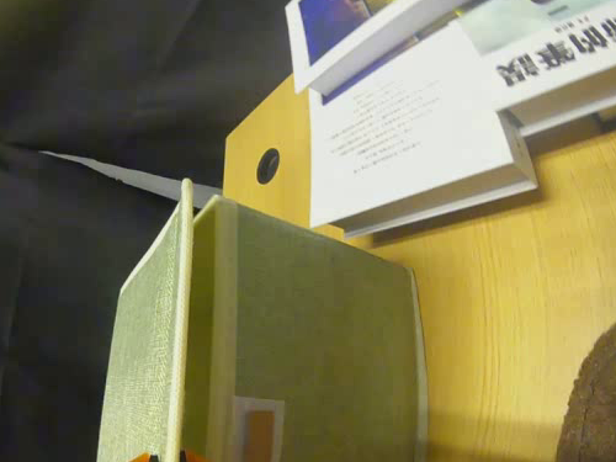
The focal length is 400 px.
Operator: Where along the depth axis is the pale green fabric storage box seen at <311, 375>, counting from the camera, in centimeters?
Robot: Looks like 20.1 centimeters.
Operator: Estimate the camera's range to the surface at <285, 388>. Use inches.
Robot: Somewhere near 7.4 inches.
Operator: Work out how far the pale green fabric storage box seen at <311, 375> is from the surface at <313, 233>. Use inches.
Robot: approx 4.0 inches
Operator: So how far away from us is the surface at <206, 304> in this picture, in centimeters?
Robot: It's 18.7 centimeters away.
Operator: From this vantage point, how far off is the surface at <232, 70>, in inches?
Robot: 24.0 inches, roughly.
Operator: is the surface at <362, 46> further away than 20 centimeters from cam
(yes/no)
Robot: Yes.
